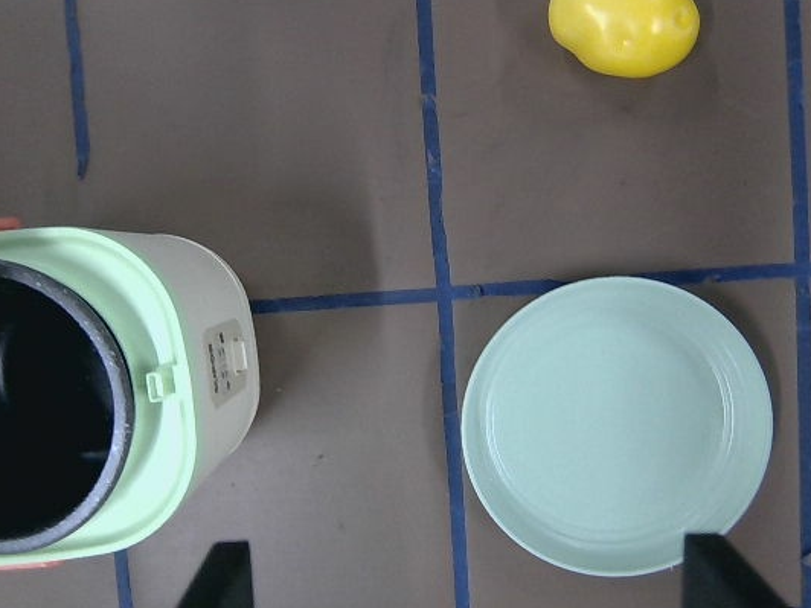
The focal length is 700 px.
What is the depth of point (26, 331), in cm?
42.6
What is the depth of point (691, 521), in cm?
47.6
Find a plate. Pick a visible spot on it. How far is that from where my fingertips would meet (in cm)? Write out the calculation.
Where the fingertips would meet: pixel (463, 555), depth ≈ 16.0 cm
Plate: pixel (618, 410), depth ≈ 47.6 cm
Ahead = object depth - fingertip depth = 47.6 - 16.0 = 31.6 cm
Right of the fingertips ≈ 12.6 cm
Down from the fingertips ≈ 2.1 cm
Distance = √(ahead² + right² + down²) = √(31.6² + 12.6² + 2.1²) = 34.1 cm
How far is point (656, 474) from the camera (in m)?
0.48
